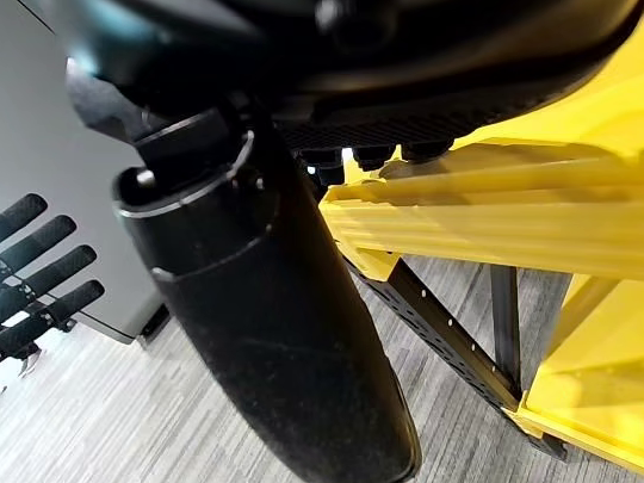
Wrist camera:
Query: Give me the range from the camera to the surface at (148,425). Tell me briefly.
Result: The camera is 1.419 meters from the surface at (148,425).
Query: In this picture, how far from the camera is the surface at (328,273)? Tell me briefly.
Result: It's 0.067 meters away.
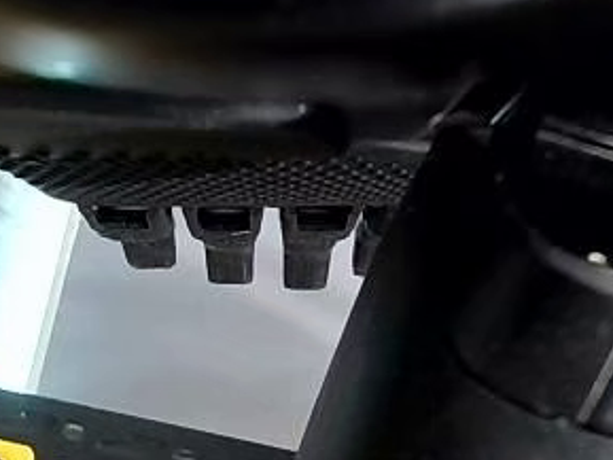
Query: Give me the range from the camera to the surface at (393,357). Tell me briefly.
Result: The camera is 0.069 meters from the surface at (393,357).
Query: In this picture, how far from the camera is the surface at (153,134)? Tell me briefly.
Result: It's 0.067 meters away.
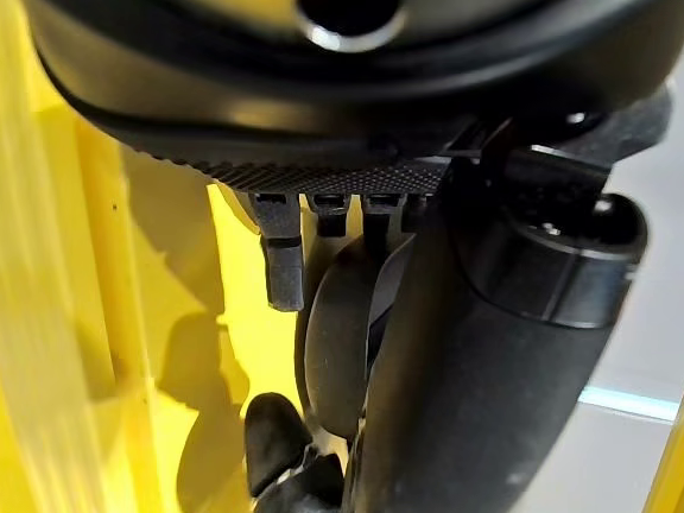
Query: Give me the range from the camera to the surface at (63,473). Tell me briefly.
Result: The camera is 0.126 meters from the surface at (63,473).
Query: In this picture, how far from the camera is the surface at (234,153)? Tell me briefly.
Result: It's 0.067 meters away.
